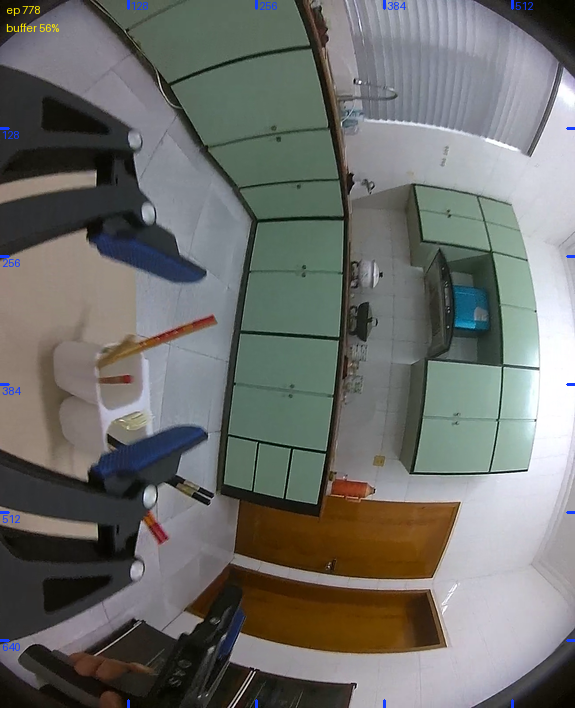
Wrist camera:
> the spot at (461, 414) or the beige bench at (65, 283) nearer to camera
the beige bench at (65, 283)
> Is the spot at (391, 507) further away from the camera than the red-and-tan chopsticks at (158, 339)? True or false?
true
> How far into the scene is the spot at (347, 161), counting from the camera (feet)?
approximately 5.7 feet
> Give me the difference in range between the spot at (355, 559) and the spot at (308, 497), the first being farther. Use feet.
approximately 0.9 feet
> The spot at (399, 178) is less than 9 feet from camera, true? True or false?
true
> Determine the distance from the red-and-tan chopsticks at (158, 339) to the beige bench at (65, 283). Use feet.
approximately 0.6 feet
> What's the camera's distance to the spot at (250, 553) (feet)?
approximately 7.1 feet
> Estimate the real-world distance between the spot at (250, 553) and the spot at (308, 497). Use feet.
approximately 4.2 feet
